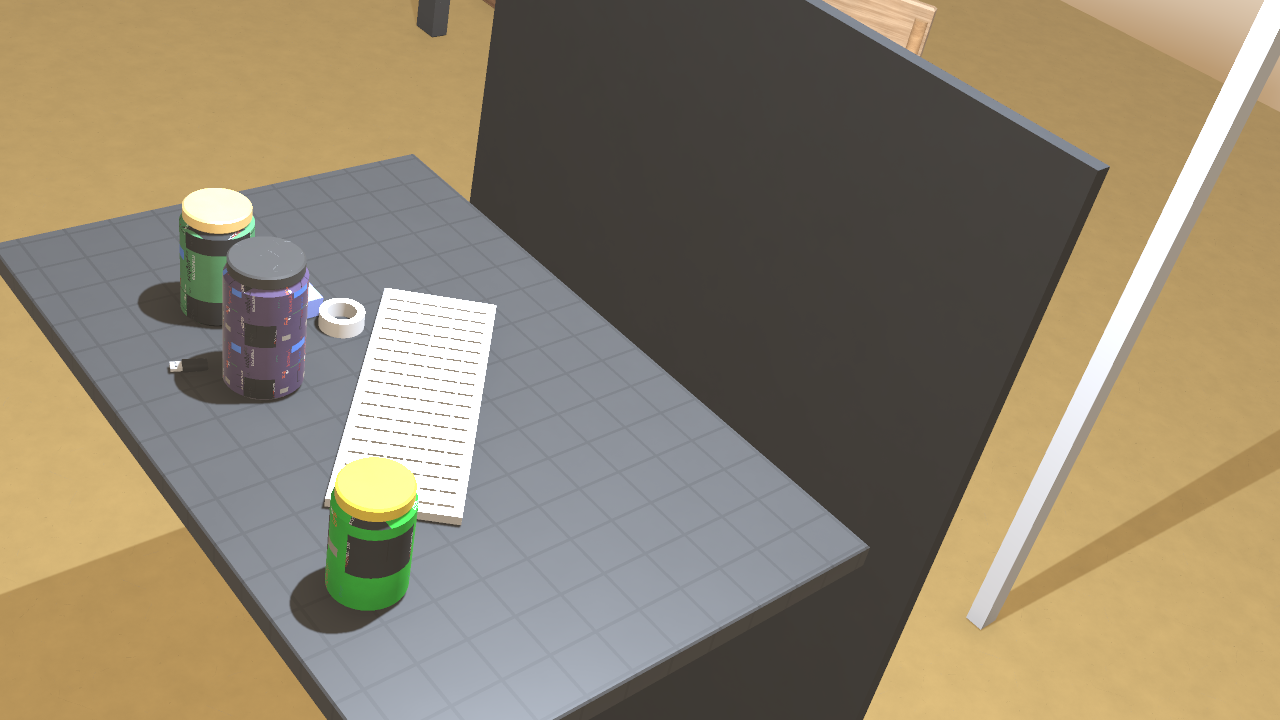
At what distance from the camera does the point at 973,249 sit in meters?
1.325

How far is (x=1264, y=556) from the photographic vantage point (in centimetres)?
290.2

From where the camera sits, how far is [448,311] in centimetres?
154.2

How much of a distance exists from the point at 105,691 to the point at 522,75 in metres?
1.156

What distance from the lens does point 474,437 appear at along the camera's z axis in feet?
4.541

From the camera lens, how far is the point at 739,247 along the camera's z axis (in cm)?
157.7

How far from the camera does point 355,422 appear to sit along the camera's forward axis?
4.484 ft

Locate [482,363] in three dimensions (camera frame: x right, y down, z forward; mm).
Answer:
(-173, 4, 1482)

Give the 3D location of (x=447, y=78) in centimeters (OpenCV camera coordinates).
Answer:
(-56.6, -82.7, 397.5)

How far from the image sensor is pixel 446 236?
169.6 cm

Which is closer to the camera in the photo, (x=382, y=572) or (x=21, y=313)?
(x=382, y=572)

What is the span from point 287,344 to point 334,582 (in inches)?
11.25

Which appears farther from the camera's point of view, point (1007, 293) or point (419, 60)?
point (419, 60)

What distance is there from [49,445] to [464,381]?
1.387 m

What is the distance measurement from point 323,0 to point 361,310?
3015 millimetres

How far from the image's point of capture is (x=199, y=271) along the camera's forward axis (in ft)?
4.660

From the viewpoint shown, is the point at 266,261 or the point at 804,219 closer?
the point at 266,261
